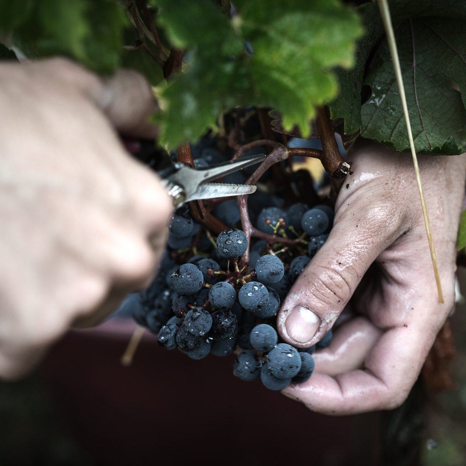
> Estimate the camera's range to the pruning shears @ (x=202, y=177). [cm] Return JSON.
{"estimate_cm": 34.6}
